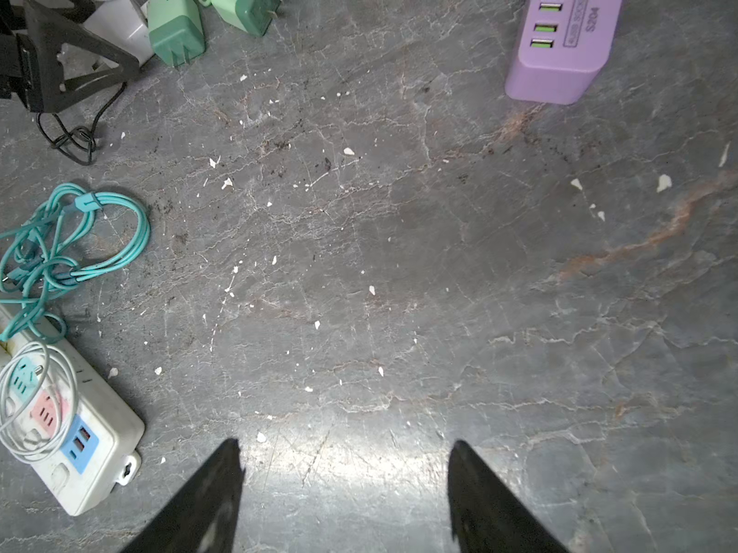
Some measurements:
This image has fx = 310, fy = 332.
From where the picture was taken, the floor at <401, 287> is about twenty-three centimetres away.
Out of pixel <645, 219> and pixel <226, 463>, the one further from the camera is pixel <645, 219>.
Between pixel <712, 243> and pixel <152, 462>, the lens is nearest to pixel <712, 243>.
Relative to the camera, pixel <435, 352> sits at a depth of twenty-three centimetres.
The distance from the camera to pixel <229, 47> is twenty-seven centimetres.
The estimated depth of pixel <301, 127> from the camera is twenty-six centimetres.
